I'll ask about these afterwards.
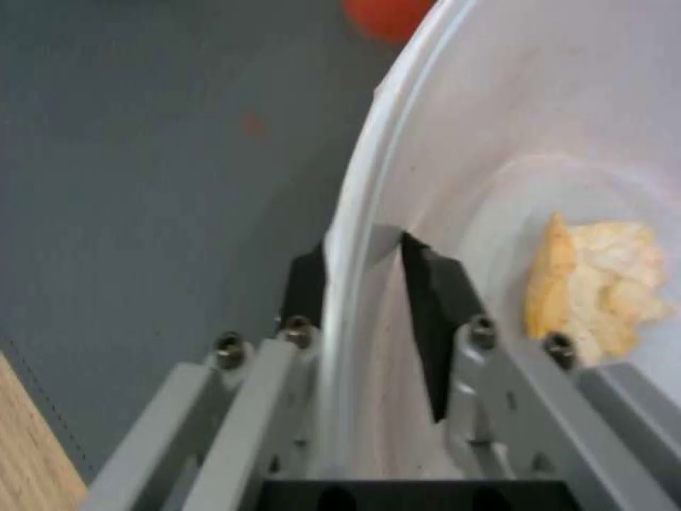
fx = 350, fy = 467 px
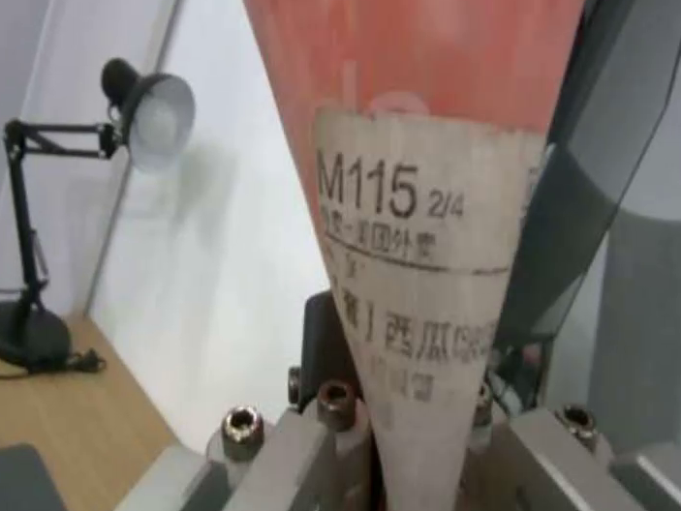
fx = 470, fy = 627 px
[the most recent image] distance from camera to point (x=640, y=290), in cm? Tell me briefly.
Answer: Looking through the camera, point (x=640, y=290) is about 134.8 cm away.
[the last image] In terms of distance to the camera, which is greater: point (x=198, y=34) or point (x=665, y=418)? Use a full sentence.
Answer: Depth comparison of point (x=198, y=34) and point (x=665, y=418): the farther is point (x=665, y=418).
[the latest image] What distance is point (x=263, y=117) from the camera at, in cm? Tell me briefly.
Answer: The z-distance from the camera to point (x=263, y=117) is 79.7 cm.
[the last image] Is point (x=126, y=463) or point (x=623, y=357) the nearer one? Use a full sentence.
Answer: Comparing point (x=126, y=463) and point (x=623, y=357), the smaller distance from the camera belongs to point (x=126, y=463).
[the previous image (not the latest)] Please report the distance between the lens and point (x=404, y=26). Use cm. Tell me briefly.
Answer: Along the camera's viewing axis, point (x=404, y=26) is 20.4 cm out.
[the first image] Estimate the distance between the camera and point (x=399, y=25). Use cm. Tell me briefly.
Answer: The depth at point (x=399, y=25) is 20.3 cm.
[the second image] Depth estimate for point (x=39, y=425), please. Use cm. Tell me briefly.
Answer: The camera sees point (x=39, y=425) at a depth of 70.9 cm.
